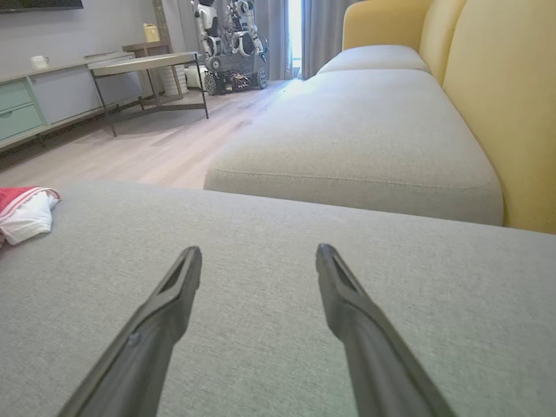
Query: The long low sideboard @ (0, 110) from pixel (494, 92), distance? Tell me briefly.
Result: Just about 2.39 m.
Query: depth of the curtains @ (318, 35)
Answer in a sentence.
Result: That's 3.31 m.
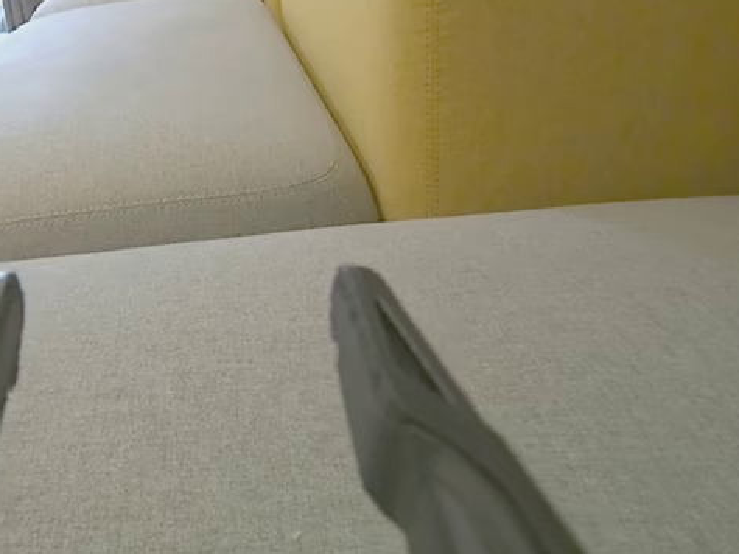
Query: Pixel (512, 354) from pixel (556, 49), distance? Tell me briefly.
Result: Just about 0.32 m.
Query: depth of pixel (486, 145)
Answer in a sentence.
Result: That's 0.63 m.
